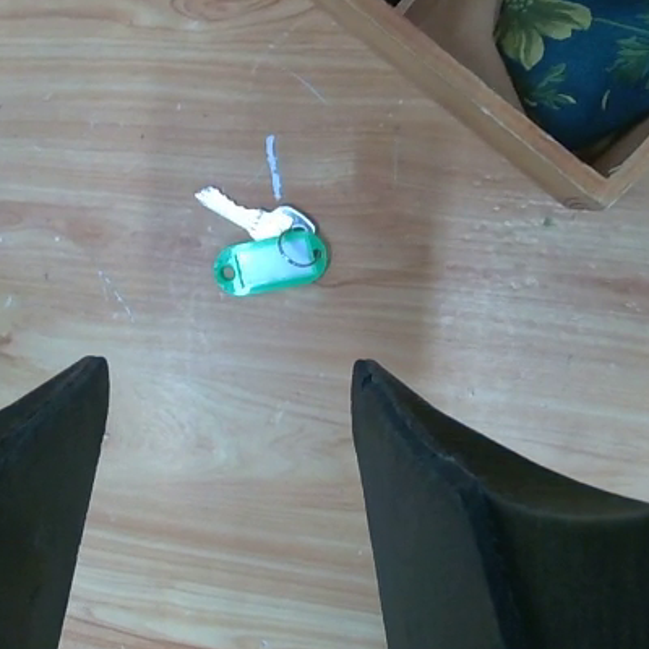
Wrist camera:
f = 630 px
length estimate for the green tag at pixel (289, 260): 0.048 meters.
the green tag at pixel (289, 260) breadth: 0.021 meters.
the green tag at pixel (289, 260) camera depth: 0.257 meters.
